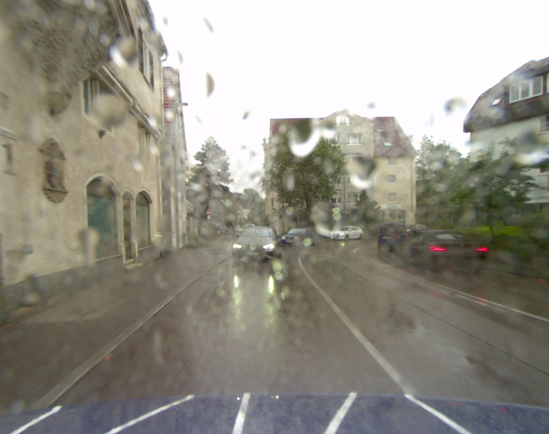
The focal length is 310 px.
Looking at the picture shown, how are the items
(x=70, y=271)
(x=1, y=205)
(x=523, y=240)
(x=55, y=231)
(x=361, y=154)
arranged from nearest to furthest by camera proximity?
1. (x=1, y=205)
2. (x=55, y=231)
3. (x=70, y=271)
4. (x=523, y=240)
5. (x=361, y=154)

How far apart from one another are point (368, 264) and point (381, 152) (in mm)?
37582

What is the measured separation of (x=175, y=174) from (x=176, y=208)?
91.5 inches

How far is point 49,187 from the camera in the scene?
5.65 m

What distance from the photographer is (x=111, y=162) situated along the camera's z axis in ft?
28.3

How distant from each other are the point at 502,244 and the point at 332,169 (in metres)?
26.2

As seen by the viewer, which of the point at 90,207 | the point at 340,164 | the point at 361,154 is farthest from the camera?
the point at 361,154

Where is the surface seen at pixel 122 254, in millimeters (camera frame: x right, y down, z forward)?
(-4682, 1137, 9263)

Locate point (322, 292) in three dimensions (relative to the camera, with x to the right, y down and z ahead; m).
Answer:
(1.12, 1.82, 7.54)

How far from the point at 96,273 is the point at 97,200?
193 cm

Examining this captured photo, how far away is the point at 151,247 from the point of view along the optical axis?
1269 centimetres

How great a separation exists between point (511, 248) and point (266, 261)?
868cm

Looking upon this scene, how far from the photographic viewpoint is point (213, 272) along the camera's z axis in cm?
1099

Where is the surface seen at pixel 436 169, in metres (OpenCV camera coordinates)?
(24.39, -7.13, 50.94)

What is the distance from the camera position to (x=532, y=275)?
33.3ft

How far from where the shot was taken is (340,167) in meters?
36.2

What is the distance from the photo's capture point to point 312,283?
871cm

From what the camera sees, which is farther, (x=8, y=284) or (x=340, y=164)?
(x=340, y=164)

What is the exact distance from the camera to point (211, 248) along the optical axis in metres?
20.8

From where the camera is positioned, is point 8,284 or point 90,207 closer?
point 8,284

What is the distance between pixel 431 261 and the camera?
10.3 metres

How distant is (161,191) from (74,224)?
24.4 ft

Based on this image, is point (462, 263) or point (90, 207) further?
point (462, 263)
